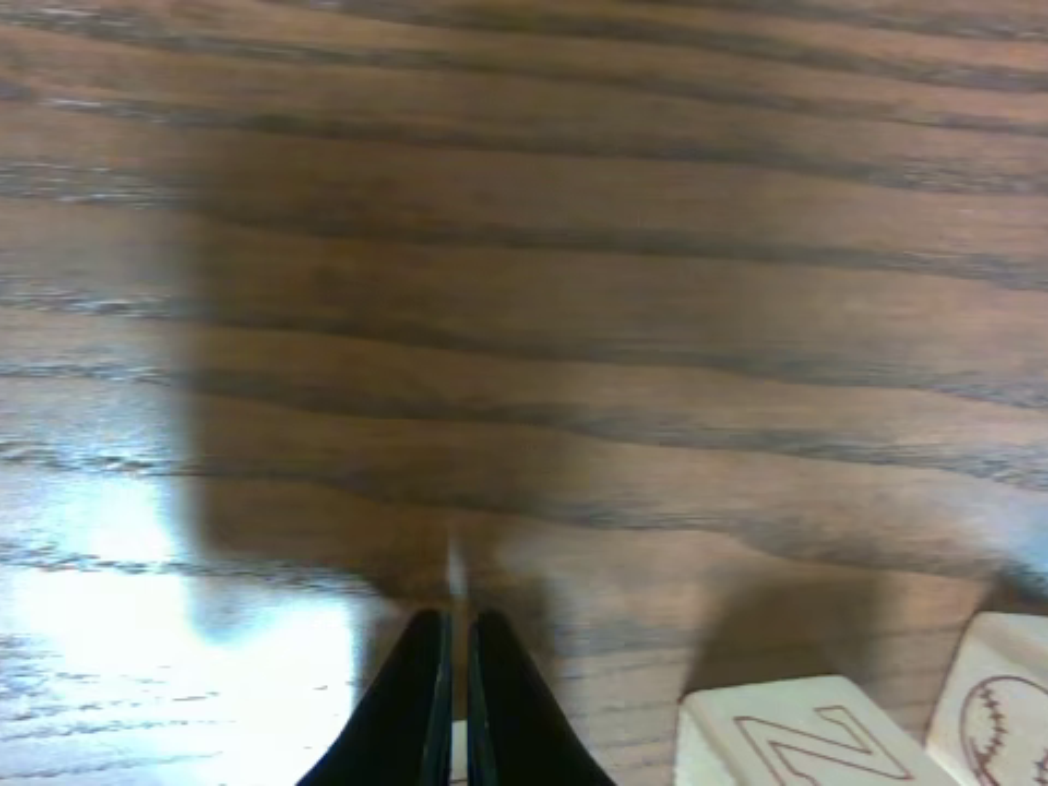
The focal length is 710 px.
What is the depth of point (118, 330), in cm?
9.0
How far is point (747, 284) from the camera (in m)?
0.10
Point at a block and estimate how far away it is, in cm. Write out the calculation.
Location: (802, 732)
Edge pixels: (680, 731), (900, 731)
Apparent size = 900 - 680 = 220 px
Physical size ≈ 3.2 cm
Distance = focal length × physical size / apparent size = 710 × 3.2 / 220 = 10.3 cm
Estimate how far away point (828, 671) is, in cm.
11.9
